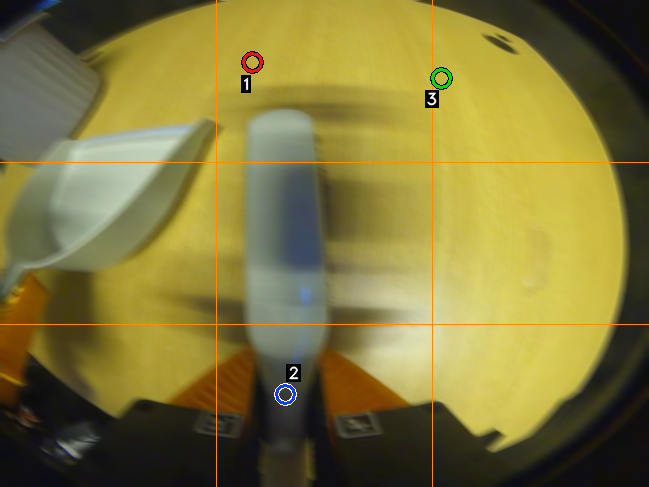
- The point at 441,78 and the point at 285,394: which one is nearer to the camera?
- It's the point at 285,394.
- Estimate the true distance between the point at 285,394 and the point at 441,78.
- Just about 28.0 centimeters.
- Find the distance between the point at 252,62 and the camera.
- Its depth is about 17.7 centimeters.
